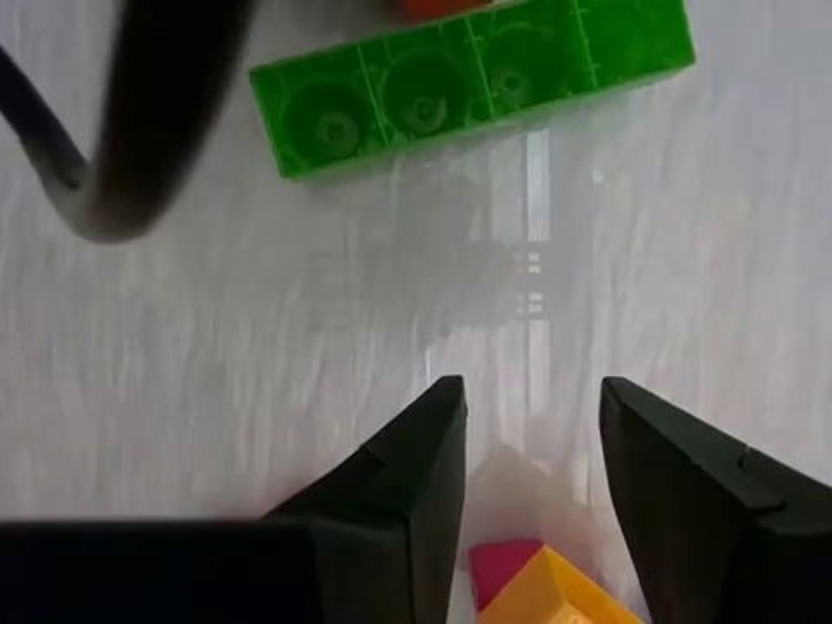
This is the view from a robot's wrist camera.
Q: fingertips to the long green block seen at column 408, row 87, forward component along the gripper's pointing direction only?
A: 3.2in
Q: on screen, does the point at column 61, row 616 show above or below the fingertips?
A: below
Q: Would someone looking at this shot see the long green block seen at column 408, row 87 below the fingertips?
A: no
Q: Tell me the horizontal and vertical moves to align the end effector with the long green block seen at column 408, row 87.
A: left 1.1in, then up 2.3in
